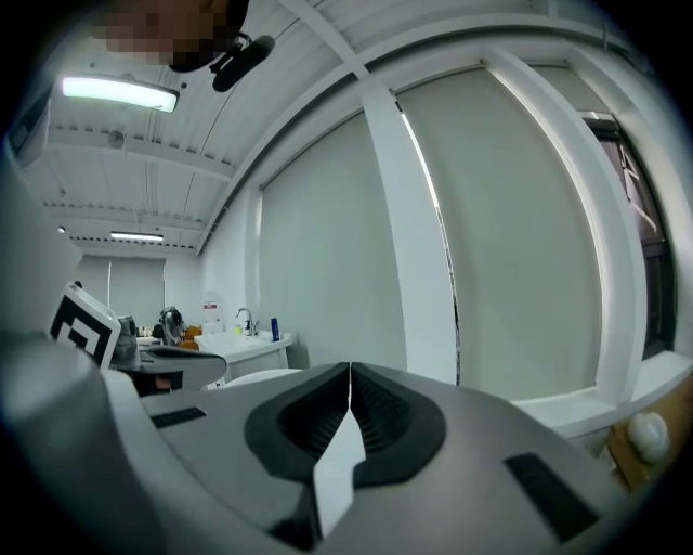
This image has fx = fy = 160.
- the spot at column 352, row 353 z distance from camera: 3.2 ft.
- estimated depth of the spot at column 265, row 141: 4.3 ft.
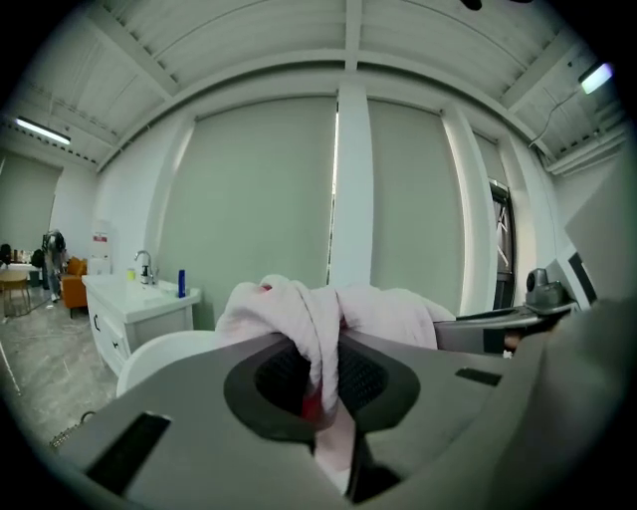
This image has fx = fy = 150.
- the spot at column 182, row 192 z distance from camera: 3.4 ft.
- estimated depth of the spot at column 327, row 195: 3.0 ft.
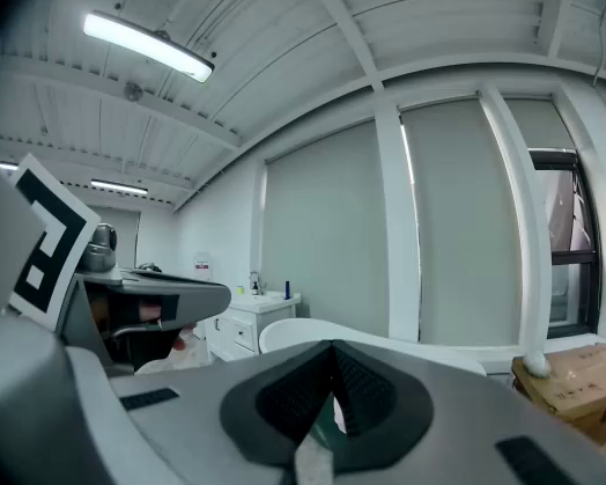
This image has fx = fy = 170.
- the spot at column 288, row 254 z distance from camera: 6.4 ft.
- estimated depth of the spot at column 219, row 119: 6.6 ft.
